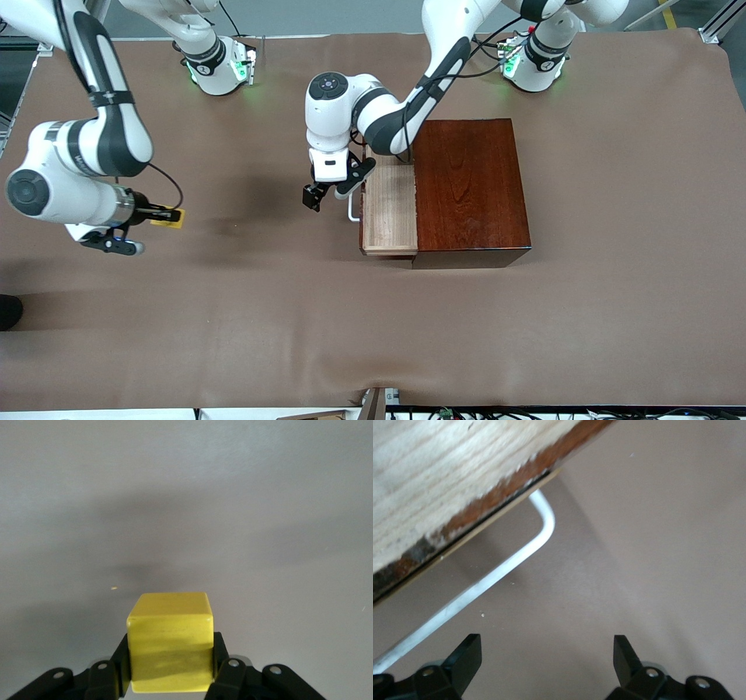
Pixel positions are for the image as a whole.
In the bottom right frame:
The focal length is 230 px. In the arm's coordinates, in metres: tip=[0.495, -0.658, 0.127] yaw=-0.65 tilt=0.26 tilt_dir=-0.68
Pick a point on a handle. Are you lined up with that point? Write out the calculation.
Handle: pixel (489, 584)
Going straight down, the gripper lands at: (527, 601)
Gap right in the picture ≈ -0.046 m
Gap up in the picture ≈ 0.026 m
Picture right, in the arm's axes = (cos(yaw), sin(yaw)) = (cos(-0.65), sin(-0.65)) = (0.796, -0.605)
Picture up, in the arm's axes = (-sin(yaw), cos(yaw)) = (0.605, 0.796)
Move = gap right · picture right + gap up · picture up = -0.046 · (0.796, -0.605) + 0.026 · (0.605, 0.796) = (-0.021, 0.049) m
Target = tip + move = (0.495, -0.658) + (-0.021, 0.049) = (0.474, -0.609) m
Distance to move = √((-0.021)² + 0.049²) = 0.053 m
Lined up (within 0.02 m)? 0.053 ≥ 0.02, so no
